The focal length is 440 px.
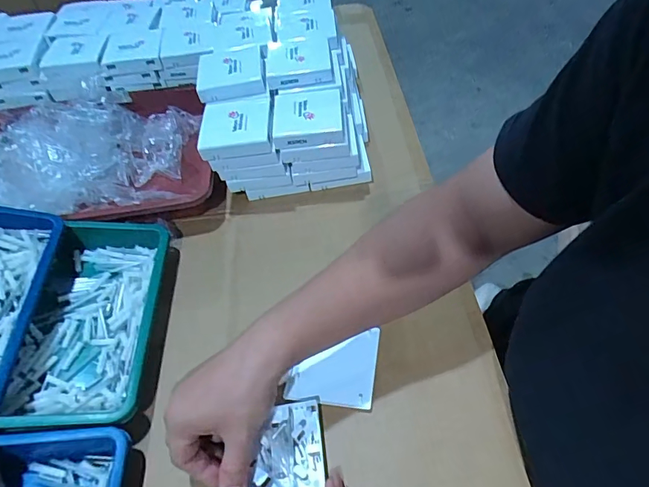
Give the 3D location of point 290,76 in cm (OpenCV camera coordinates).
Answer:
(-4.3, -21.9, 58.0)

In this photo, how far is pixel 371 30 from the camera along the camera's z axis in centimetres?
103.0

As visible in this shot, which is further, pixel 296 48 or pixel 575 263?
pixel 296 48

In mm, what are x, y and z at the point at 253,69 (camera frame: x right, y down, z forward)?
(-91, -225, 575)

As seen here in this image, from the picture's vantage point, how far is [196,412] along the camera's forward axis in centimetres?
35.0

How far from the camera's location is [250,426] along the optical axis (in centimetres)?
35.7

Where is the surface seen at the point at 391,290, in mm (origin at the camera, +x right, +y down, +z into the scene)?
(57, 39, 362)

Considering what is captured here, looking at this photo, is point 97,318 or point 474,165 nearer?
point 474,165

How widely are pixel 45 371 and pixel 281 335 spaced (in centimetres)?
27.0

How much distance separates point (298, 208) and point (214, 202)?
0.376ft

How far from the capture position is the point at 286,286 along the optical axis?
56.1cm

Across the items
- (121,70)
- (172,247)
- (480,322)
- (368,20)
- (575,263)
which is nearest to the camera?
(575,263)

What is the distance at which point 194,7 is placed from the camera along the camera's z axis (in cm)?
74.3

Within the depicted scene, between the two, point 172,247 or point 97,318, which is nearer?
point 97,318

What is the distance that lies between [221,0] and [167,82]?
212 mm

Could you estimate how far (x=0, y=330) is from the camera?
1.486 feet

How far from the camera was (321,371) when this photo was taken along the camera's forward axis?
43.8cm

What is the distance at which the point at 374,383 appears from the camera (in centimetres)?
43.2

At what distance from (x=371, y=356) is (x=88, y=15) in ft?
2.413

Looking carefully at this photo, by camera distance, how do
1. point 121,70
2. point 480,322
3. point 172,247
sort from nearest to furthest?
point 480,322 < point 172,247 < point 121,70

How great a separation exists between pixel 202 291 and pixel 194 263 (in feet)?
0.129

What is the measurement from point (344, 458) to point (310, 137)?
13.89 inches

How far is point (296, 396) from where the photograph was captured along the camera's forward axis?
0.432 m
